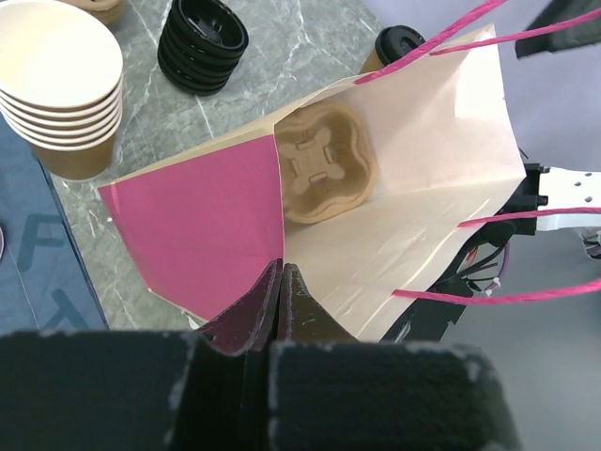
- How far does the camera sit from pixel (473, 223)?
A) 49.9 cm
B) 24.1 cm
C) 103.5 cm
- B)
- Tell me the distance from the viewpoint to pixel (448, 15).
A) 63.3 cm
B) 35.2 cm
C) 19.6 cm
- A)
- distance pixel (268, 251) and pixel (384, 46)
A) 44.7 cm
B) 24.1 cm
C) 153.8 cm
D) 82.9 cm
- A)
